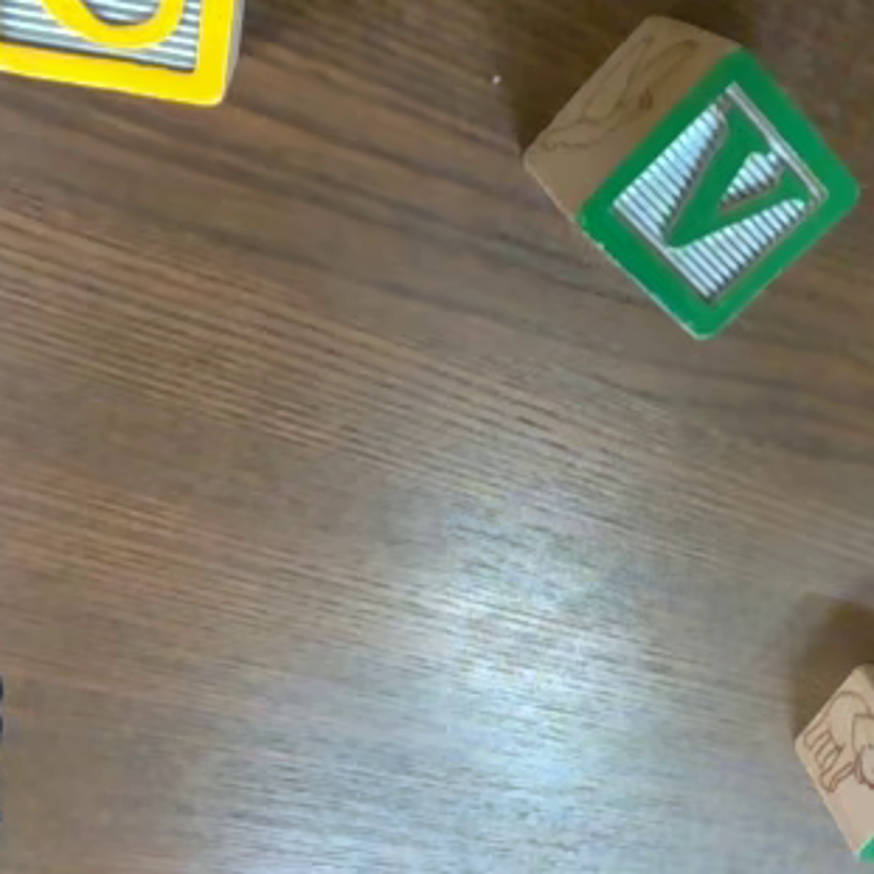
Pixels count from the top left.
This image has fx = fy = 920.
What width must the gripper clear to close on the green-bordered cube at (681, 158) (cm)? Just the number. 4.0
